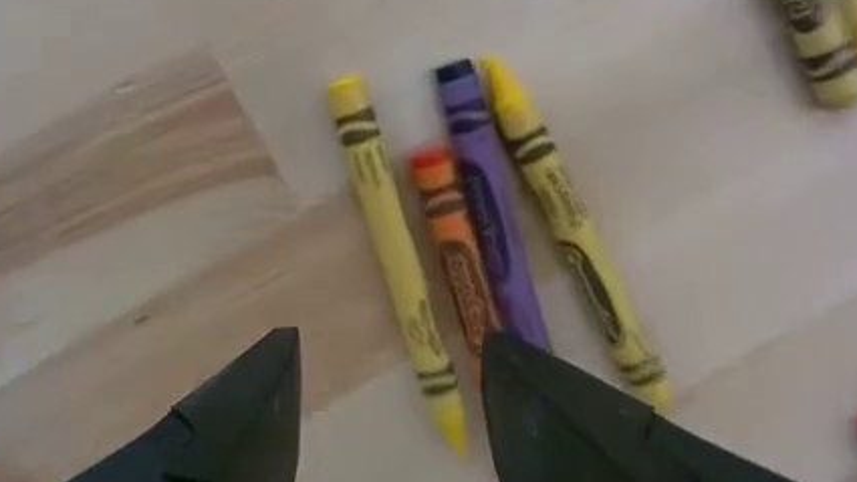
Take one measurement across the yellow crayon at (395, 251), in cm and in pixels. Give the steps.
True size ~ 9.3 cm
Endpoints: (341, 78), (458, 454)
Apparent size = sqrt((458 - 341)**2 + (454 - 78)**2) = 394 px
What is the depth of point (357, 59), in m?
0.140
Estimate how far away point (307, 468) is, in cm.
16.0
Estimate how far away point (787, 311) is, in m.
0.159
